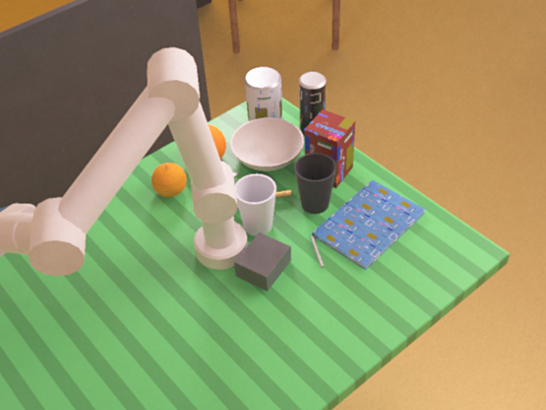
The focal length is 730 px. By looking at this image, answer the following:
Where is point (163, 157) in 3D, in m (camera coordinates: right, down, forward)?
(-0.223, -0.097, 1.499)

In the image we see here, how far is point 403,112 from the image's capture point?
8.354ft

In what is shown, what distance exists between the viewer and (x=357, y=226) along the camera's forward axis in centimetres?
133.3

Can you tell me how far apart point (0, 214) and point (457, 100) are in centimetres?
185.9

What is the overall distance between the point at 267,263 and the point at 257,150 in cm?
32.9

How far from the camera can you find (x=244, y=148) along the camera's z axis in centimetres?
149.0

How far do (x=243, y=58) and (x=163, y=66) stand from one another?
5.993ft

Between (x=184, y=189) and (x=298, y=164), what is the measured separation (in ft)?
0.79

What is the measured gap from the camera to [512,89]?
2.61m

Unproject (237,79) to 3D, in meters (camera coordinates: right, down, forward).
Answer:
(-0.131, -0.464, 2.719)

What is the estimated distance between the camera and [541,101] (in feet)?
8.40

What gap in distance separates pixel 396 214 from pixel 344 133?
176 mm

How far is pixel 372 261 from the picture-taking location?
128.4 centimetres

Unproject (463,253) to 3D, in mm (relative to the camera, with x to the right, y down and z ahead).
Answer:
(334, 85, 1292)

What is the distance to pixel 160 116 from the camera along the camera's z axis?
1016mm

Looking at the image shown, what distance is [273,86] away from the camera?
147.2cm

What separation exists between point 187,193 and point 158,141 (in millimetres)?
509

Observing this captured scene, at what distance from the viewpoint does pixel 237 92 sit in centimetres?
266.6
